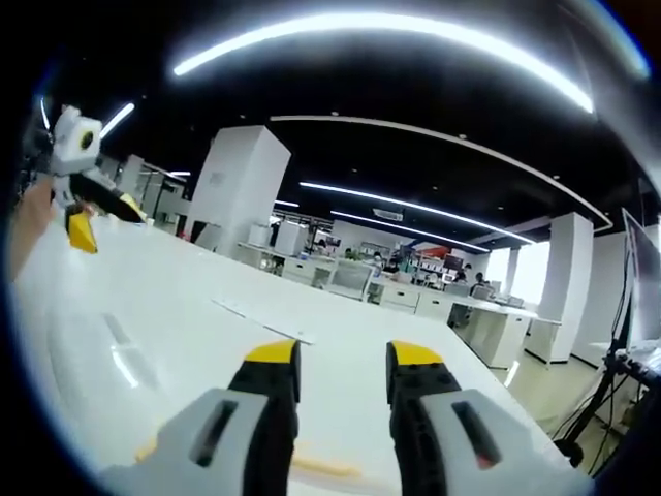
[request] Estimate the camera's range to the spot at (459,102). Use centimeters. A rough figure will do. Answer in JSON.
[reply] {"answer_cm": 166}
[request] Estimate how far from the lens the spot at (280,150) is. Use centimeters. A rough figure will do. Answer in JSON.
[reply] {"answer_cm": 345}
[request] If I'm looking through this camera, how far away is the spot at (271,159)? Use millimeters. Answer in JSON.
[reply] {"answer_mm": 3276}
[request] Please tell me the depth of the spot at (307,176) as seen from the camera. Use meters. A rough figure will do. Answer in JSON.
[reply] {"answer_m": 4.79}
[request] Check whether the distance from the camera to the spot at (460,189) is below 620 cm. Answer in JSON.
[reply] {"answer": true}
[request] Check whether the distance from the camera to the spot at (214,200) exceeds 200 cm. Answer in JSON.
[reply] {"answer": true}
